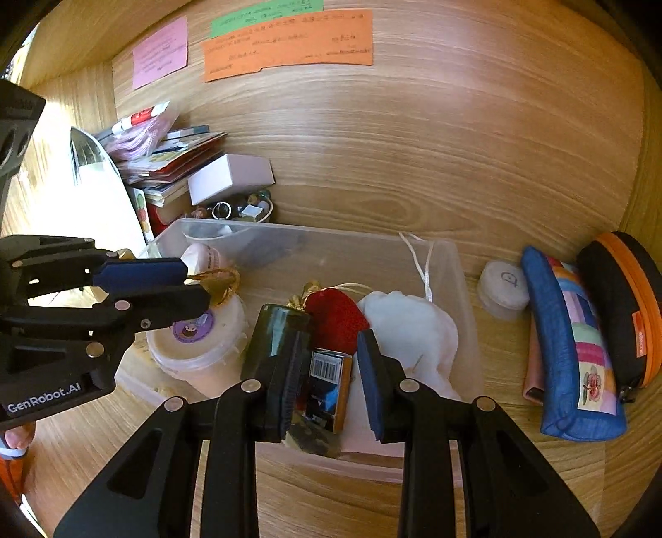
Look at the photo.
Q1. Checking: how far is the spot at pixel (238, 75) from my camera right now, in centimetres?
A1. 21.2

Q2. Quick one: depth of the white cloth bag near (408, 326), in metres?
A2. 0.123

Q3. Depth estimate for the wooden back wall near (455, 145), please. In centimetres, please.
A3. 19.6

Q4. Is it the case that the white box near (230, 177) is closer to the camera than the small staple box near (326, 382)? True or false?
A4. false

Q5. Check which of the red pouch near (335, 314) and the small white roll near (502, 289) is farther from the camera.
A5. small white roll

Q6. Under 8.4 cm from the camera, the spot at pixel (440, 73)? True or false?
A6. false

